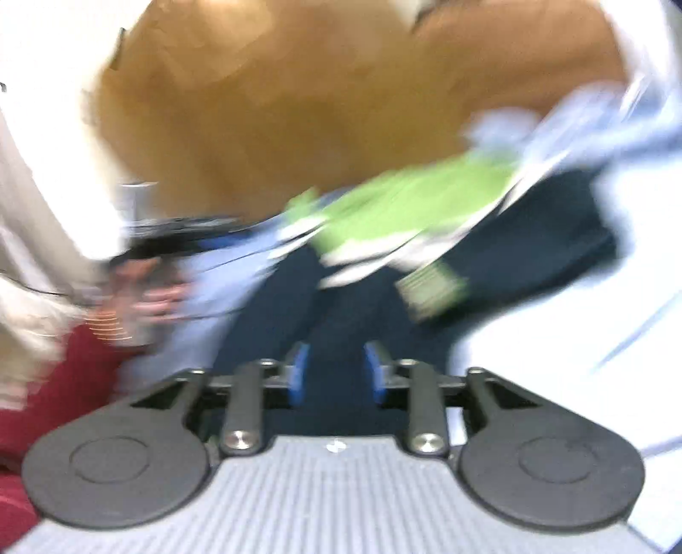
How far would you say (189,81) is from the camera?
522mm

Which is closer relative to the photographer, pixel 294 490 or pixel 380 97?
pixel 294 490

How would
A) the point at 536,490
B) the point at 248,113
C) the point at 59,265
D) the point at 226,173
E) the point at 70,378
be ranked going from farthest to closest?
the point at 59,265, the point at 226,173, the point at 248,113, the point at 70,378, the point at 536,490

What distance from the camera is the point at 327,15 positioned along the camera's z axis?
387 millimetres

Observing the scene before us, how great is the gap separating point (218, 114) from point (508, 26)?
556 millimetres

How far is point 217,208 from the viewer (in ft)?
2.43

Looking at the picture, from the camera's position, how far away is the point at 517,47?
1.057 ft

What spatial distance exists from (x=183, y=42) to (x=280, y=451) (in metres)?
0.70

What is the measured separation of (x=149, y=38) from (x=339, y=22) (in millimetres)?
426

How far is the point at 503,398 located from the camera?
0.07 metres

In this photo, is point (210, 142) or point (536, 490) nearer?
point (536, 490)

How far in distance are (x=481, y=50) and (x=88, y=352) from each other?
0.67 meters

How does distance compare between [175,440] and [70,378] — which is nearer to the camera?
[175,440]

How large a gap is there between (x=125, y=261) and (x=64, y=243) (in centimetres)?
87.6

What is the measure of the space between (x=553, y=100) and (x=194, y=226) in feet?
1.77

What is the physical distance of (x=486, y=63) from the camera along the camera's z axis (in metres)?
0.36

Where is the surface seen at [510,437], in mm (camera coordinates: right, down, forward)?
(36, 33, 50)

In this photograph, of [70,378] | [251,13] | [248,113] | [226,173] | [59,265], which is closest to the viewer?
[70,378]

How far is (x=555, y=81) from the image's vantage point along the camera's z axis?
33.0cm

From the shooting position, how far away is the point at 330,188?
0.61m

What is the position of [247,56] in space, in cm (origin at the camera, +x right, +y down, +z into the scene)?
(-15.4, -39.2, 46.5)

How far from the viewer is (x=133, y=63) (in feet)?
1.67

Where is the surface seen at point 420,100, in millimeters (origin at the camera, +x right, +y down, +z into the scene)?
(141, -273, 441)
